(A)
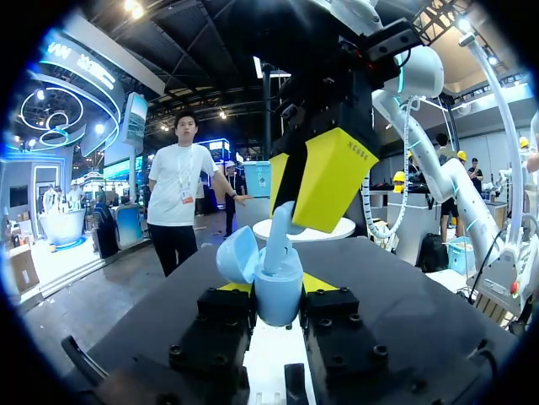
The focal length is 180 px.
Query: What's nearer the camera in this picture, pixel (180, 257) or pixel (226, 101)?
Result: Pixel (180, 257) is closer to the camera.
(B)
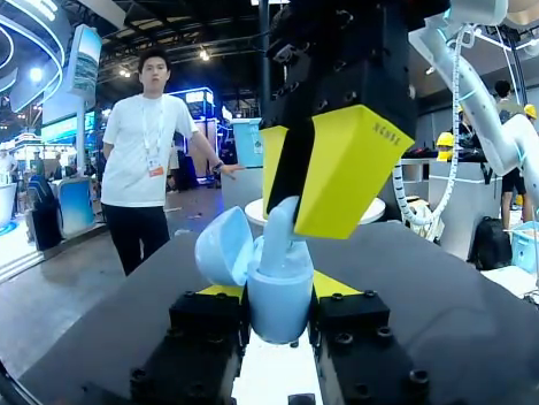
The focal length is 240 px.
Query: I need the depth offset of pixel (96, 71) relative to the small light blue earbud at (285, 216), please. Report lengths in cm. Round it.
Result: The gap is 235 cm.
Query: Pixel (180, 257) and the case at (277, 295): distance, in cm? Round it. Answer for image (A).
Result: Around 127 cm.
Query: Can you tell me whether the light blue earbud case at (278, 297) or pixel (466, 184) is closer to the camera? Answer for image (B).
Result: I'd say the light blue earbud case at (278, 297).
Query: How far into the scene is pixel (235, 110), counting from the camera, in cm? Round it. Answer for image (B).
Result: Somewhere near 589 cm.
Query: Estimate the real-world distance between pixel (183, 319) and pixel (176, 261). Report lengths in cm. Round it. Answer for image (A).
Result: About 103 cm.
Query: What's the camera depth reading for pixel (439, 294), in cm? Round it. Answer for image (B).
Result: The camera is 29 cm from pixel (439, 294).
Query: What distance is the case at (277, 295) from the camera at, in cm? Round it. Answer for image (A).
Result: Its depth is about 8 cm.
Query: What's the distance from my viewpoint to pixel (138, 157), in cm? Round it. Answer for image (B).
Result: Around 104 cm.
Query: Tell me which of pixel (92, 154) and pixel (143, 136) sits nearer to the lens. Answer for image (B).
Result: That's pixel (143, 136).
